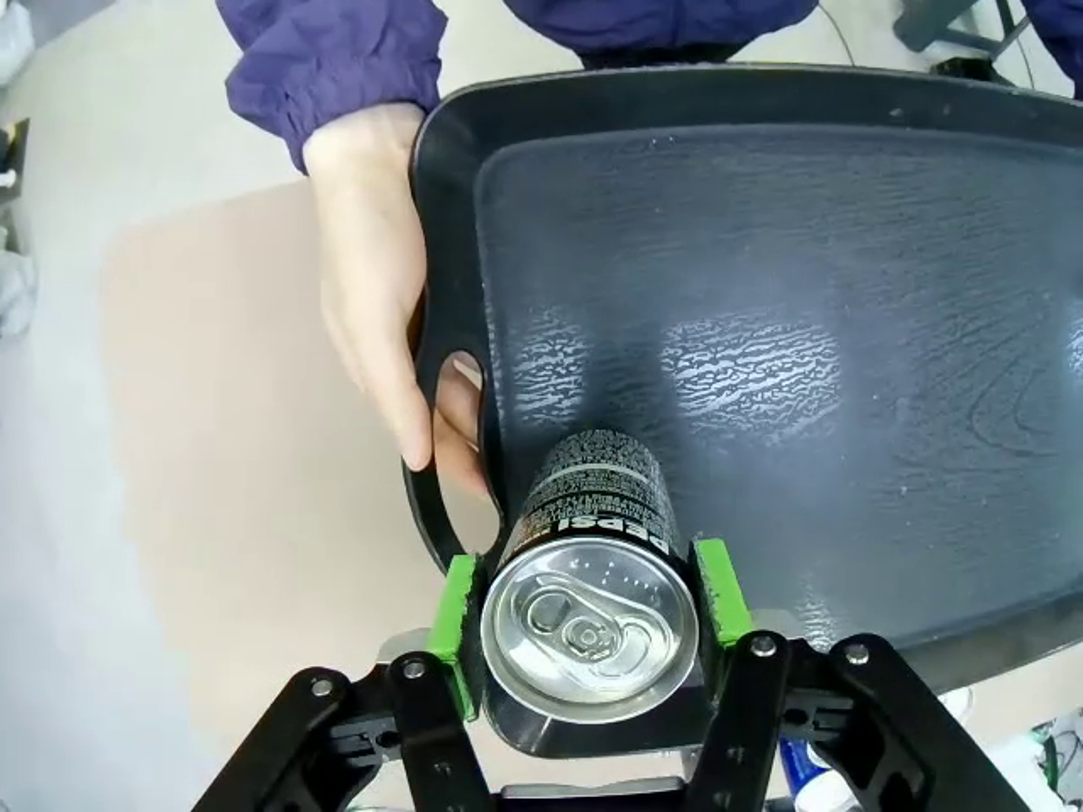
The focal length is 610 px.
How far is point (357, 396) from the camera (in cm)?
45.9
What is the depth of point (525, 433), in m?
0.263
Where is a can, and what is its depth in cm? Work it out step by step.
Position in the image: (588, 613)
Edges: (487, 594), (683, 563)
Size in the image = √((683 − 487)² + (594 − 563)²) = 198 px
True size ≈ 4.5 cm
Depth = focal length × true size ÷ size in the image = 610 × 4.5 ÷ 198 = 13.9 cm
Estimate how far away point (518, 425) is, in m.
0.263
